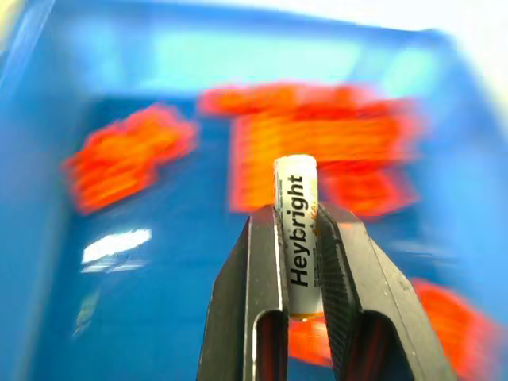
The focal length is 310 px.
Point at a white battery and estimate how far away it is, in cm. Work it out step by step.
Position in the image: (295, 171)
Edge pixels: (294, 155), (301, 317)
Span in the image = √((301 - 294)² + (317 - 155)²) = 162 px
Real span ≈ 4.7 cm
Depth = focal length · real span / span in the image = 310 · 4.7 / 162 = 9.0 cm
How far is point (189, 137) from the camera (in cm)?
18.6
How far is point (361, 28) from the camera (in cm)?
18.5
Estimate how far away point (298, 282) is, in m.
0.084
